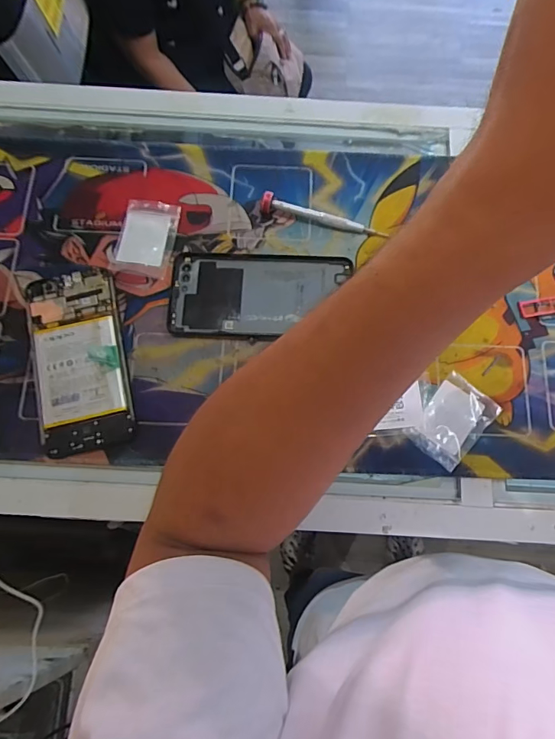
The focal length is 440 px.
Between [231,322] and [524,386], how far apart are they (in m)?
0.25

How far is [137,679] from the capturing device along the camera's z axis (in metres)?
0.18

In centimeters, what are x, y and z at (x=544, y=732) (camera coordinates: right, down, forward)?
(10.7, 14.6, 16.3)

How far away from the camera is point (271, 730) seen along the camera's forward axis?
18.3 centimetres

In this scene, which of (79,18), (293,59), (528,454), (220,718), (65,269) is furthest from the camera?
(293,59)

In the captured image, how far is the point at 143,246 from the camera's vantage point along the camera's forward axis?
398 mm

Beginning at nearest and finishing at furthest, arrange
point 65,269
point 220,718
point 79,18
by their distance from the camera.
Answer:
point 220,718 → point 65,269 → point 79,18

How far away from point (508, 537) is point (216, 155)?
416 mm

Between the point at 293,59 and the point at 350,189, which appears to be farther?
the point at 293,59

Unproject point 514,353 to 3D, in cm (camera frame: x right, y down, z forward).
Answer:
(20.1, -1.3, 36.2)

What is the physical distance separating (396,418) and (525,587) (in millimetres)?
161

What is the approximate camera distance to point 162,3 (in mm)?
941

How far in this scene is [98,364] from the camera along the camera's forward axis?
35.6 centimetres

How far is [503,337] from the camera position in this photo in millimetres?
367

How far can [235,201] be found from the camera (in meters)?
0.41

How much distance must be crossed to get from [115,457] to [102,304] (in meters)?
0.13

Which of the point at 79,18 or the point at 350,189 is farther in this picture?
the point at 79,18

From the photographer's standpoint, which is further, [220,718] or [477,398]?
[477,398]

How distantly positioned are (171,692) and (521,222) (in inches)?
8.24

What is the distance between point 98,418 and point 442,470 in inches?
10.60

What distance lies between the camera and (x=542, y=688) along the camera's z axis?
187 mm

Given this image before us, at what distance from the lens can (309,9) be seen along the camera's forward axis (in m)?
1.84

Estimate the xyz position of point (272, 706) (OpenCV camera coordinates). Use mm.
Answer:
(-2, 155, 194)
